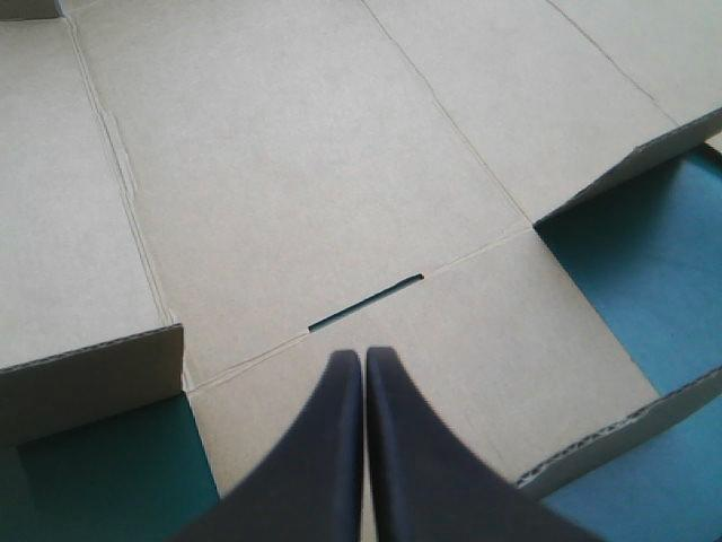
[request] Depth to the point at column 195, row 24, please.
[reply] 32.2cm
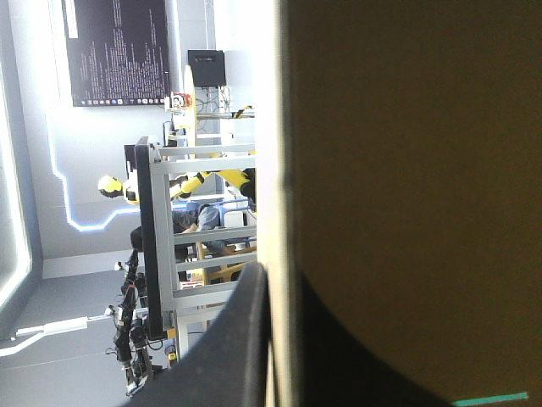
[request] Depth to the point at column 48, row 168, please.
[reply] 574.2cm
